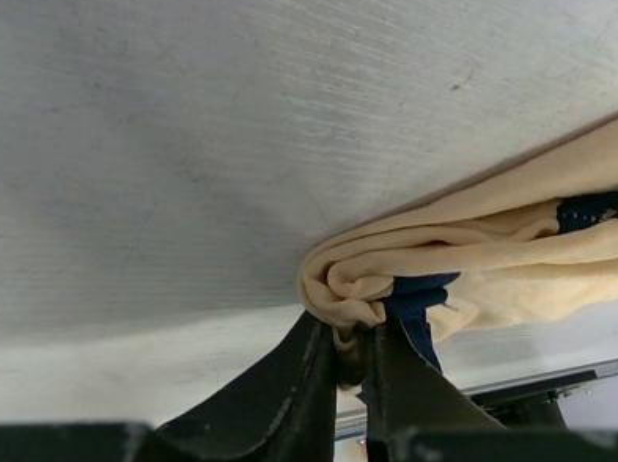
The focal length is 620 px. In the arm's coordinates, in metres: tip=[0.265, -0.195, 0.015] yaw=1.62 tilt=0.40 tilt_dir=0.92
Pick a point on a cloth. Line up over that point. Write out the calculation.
Cloth: pixel (560, 242)
Spot straight below the gripper: (348, 281)
Error right in the image ~ 0.041 m
Error up in the image ~ 0.028 m
Image right, in the arm's axes = (cos(yaw), sin(yaw)) = (cos(1.62), sin(1.62)) = (-0.049, 0.999)
Image up, in the arm's axes = (-sin(yaw), cos(yaw)) = (-0.999, -0.049)
Move = error right * image right + error up * image up = 0.041 * (-0.049, 0.999) + 0.028 * (-0.999, -0.049) = (-0.030, 0.040) m
Goal = tip + move = (0.265, -0.195) + (-0.030, 0.040) = (0.235, -0.155) m
Distance to move = sqrt((-0.030)**2 + 0.040**2) = 0.050 m
Lined up already (within 0.02 m)? 0.050 >= 0.02, so no
